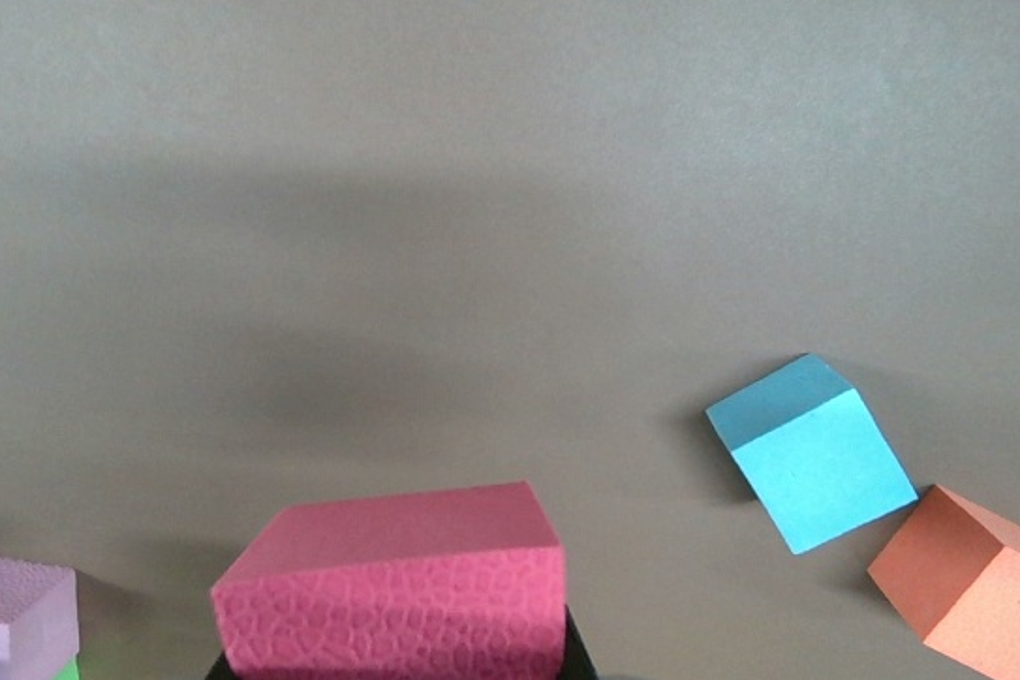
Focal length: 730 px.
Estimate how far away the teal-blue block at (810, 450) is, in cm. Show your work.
True size ≈ 7.8 cm
Edges: (767, 377), (855, 526)
Size in pixels = √((855 − 767)² + (526 − 377)²) = 173 px
Distance from the camera = focal length × true size / size in pixels = 730 × 7.8 / 173 = 32.9 cm
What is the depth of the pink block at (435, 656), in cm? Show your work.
True size ≈ 5.7 cm
Edges: (242, 677), (563, 643)
Size in pixels = √((563 − 242)² + (677 − 643)²) = 323 px
Distance from the camera = focal length × true size / size in pixels = 730 × 5.7 / 323 = 12.9 cm
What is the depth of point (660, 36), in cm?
32.8
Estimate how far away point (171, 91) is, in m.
0.366
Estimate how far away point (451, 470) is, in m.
0.404
